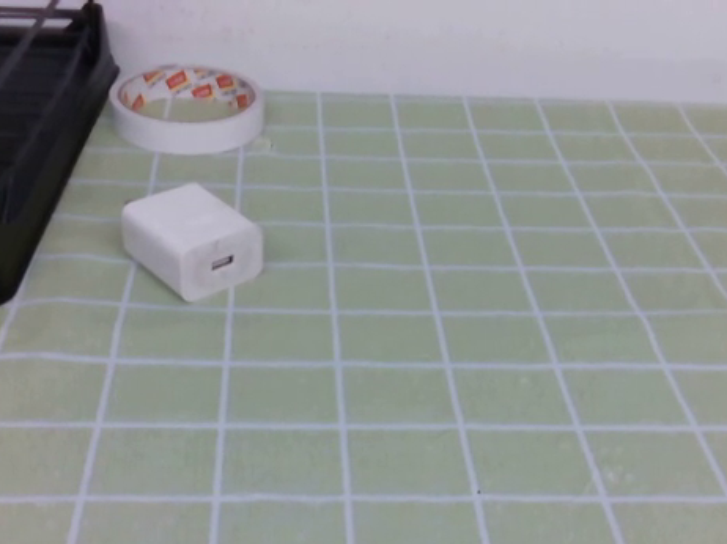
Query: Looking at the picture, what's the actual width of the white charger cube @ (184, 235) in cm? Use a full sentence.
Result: The white charger cube @ (184, 235) is approximately 6.2 cm in width.
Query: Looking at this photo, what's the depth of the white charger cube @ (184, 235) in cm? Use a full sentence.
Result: The distance from the camera to the white charger cube @ (184, 235) is 44.0 cm.
